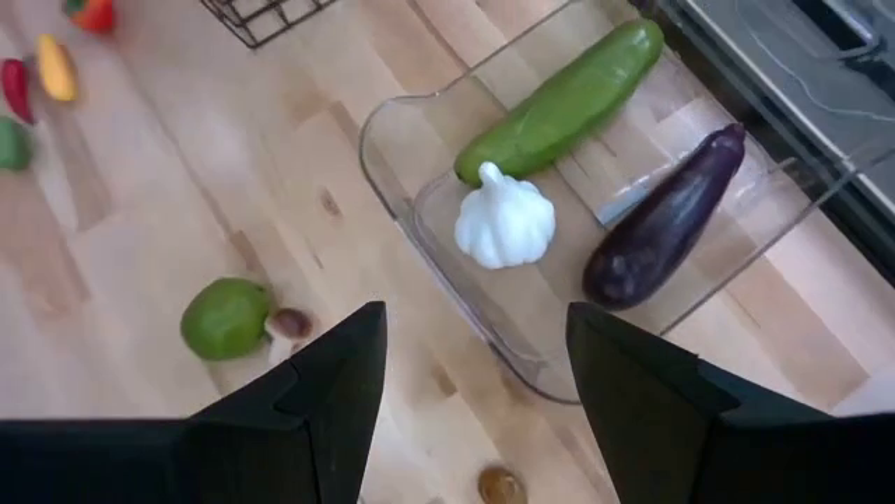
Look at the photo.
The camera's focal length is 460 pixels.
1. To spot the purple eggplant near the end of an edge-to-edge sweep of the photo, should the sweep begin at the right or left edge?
left
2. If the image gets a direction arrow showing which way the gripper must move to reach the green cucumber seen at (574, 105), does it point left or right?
right
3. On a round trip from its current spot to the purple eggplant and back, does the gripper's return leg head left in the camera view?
yes
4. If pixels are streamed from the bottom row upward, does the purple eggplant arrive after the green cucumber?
no
